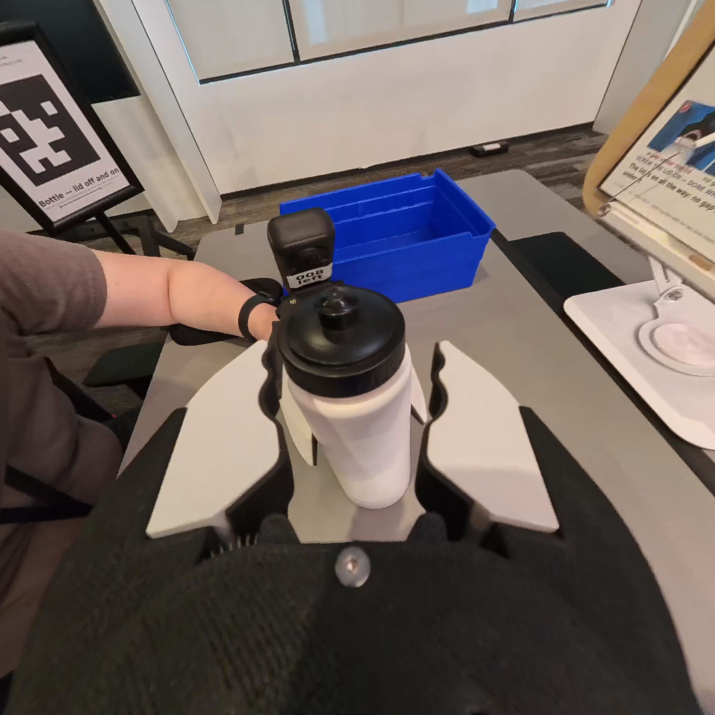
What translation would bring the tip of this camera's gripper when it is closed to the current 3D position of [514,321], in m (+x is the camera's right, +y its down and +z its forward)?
(0.218, -0.044, 0.269)

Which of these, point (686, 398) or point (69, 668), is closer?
point (69, 668)

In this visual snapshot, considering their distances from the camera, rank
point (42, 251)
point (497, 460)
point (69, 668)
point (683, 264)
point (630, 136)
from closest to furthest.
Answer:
point (69, 668) < point (497, 460) < point (683, 264) < point (630, 136) < point (42, 251)

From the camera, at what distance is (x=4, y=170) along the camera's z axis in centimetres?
60.0

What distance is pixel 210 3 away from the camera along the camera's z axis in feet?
6.152

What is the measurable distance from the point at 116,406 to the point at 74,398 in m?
0.867

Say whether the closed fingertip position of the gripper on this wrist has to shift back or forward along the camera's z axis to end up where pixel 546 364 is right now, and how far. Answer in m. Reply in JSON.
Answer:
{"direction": "forward", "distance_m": 0.219}

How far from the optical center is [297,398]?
0.529 ft

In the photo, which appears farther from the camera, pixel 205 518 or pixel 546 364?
pixel 546 364

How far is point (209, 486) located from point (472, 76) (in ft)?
10.663

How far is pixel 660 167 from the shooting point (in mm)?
276

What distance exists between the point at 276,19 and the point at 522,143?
215.2 centimetres

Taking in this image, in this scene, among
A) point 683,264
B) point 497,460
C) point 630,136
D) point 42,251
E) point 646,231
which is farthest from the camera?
point 42,251

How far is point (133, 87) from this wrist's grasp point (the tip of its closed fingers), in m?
1.443

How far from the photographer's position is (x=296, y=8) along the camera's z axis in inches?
76.73

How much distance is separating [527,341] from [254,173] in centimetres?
286.8

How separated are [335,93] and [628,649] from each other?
9.854 ft

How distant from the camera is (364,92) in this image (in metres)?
2.272

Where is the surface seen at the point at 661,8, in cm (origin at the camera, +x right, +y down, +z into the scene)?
(204.8, -235.2, 202.1)

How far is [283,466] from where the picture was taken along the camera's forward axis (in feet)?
0.240

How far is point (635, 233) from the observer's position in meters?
0.278

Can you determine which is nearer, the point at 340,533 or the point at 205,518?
the point at 205,518

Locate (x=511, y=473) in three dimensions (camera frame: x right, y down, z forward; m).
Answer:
(0.036, 0.027, 0.070)

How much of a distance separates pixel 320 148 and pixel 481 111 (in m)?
1.357

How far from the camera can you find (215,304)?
40.9 cm

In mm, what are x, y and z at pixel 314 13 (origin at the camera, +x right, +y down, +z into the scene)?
(-286, -2265, 1978)

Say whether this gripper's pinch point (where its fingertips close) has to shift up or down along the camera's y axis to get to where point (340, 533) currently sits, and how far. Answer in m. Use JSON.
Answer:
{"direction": "down", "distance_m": 0.171}
